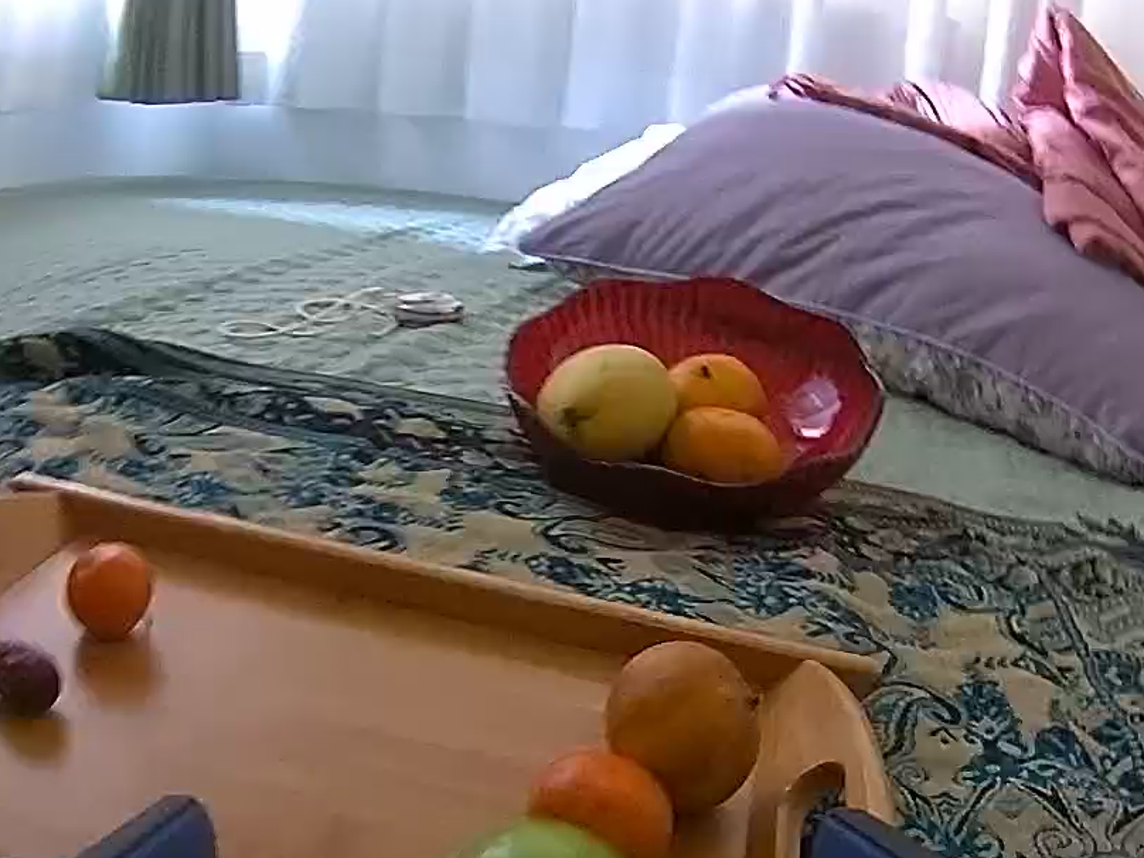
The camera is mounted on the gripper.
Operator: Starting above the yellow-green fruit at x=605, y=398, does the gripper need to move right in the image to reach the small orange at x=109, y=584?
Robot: no
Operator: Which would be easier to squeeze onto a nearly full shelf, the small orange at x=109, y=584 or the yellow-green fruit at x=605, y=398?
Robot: the small orange
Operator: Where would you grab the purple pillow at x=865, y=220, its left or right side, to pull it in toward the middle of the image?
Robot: left
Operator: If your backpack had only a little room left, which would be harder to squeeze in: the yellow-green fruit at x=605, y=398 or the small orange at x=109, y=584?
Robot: the yellow-green fruit
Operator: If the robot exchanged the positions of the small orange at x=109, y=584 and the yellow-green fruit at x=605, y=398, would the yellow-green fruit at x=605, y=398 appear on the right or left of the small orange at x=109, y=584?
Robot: left
